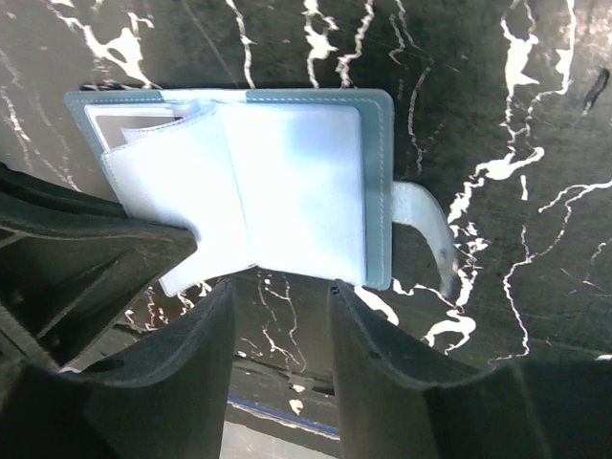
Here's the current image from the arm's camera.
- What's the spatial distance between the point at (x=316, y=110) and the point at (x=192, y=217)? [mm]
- That's roughly 78 millimeters.
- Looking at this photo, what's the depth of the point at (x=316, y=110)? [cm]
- Estimated at 16.3 centimeters.
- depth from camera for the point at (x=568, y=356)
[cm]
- Maybe 21.2 centimeters.
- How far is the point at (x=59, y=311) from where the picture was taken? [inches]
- Looks like 6.0 inches.
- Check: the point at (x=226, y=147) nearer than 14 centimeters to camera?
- No.
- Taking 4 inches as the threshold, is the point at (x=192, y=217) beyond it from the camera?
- Yes.
